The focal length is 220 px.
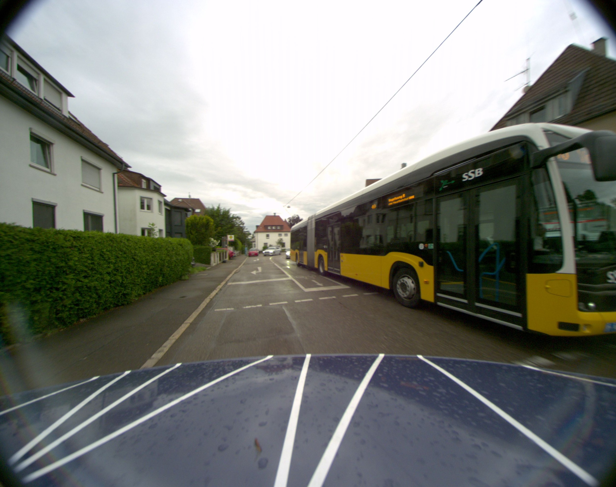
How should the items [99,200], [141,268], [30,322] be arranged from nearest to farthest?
[30,322] → [141,268] → [99,200]

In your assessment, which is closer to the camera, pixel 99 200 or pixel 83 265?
pixel 83 265

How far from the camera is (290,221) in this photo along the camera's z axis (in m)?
76.6

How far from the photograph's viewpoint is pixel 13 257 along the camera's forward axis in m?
3.34

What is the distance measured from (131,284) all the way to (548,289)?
8.82m

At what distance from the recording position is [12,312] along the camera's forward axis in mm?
3321

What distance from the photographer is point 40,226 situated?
9.19 metres

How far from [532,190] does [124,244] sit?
8.57 meters

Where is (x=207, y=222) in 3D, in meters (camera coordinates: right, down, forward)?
(-9.37, -2.19, 19.97)

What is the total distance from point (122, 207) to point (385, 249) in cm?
2442

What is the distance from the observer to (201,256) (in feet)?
63.4

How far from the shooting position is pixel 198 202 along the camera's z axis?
148 feet

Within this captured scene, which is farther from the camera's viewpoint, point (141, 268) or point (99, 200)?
point (99, 200)

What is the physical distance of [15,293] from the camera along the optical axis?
3.35m

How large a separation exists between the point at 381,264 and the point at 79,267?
6692 millimetres

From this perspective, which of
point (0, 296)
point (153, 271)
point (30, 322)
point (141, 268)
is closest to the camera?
point (0, 296)

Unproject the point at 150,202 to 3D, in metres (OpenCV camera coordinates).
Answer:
(-18.00, -4.89, 24.56)

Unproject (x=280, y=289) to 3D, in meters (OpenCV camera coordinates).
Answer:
(-1.10, 1.68, 8.35)

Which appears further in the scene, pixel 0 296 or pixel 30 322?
pixel 30 322

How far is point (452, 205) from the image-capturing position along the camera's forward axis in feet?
12.1

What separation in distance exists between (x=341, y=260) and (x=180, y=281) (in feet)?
26.6

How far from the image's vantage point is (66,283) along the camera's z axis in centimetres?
414

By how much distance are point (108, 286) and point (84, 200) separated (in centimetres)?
1029
